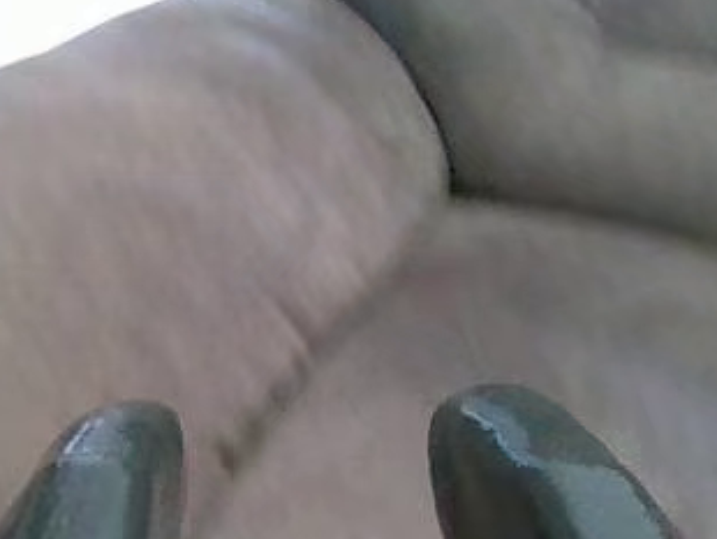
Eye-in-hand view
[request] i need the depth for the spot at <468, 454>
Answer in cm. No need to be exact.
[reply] 9
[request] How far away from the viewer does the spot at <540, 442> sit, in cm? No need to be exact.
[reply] 8
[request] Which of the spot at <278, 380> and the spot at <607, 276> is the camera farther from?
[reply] spot at <607, 276>
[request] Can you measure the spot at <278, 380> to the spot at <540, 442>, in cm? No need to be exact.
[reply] 41
